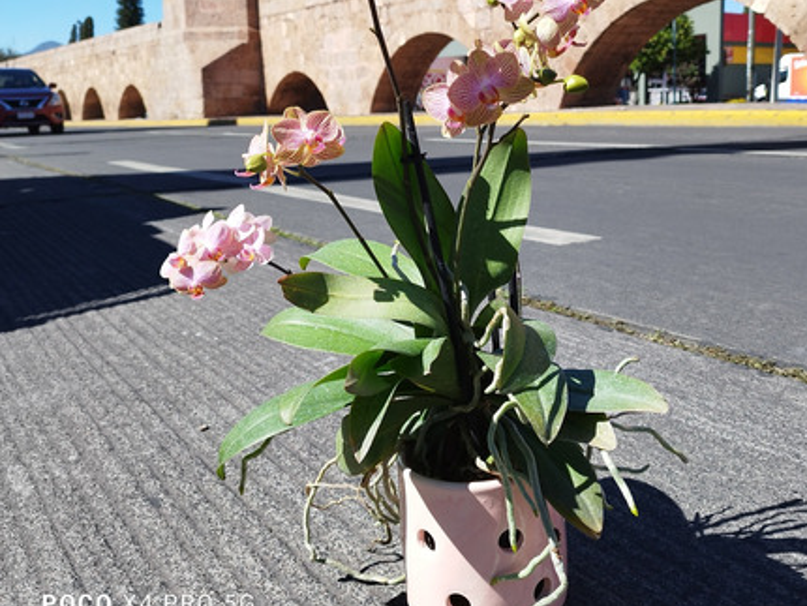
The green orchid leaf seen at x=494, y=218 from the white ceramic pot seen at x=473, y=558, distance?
27.3 centimetres
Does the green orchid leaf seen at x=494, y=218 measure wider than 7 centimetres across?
No
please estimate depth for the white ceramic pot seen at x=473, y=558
107.7 centimetres
